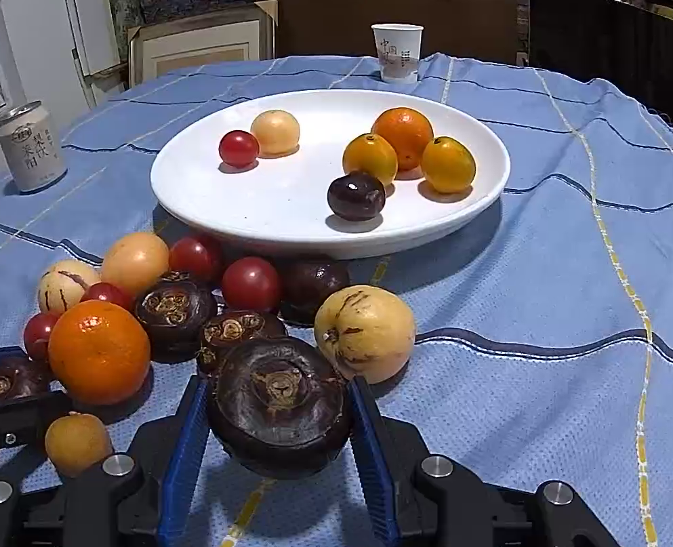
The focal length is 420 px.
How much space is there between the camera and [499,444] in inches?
5.69

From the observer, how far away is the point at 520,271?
8.72 inches

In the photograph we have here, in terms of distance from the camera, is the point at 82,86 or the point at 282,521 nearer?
the point at 282,521

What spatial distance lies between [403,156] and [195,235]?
0.505 ft

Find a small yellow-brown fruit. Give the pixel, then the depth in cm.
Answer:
(78, 442), 12.4 cm

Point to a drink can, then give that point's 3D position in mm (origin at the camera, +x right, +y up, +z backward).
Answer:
(28, 148), at (-308, 133, -327)

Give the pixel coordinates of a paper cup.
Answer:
(398, 51)

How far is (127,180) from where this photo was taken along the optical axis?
1.125 ft

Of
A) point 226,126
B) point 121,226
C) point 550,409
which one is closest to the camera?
point 550,409

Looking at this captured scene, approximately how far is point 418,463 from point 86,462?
120mm

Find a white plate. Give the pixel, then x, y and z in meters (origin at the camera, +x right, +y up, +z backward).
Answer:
[481, 158], at (0.108, 0.083, -0.287)

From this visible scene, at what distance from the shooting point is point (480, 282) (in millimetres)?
216

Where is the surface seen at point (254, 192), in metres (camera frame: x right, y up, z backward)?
(-0.057, 0.058, -0.289)

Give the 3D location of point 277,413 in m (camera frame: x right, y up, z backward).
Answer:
(-0.015, -0.036, -0.104)

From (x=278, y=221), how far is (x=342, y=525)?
0.18 m

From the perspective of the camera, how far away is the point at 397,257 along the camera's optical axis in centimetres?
24.0

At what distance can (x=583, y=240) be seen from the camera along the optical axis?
9.69 inches

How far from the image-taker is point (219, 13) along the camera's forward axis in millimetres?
1294

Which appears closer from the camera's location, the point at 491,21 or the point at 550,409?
the point at 550,409

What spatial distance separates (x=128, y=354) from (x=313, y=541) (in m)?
0.10

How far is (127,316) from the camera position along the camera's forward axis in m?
0.16
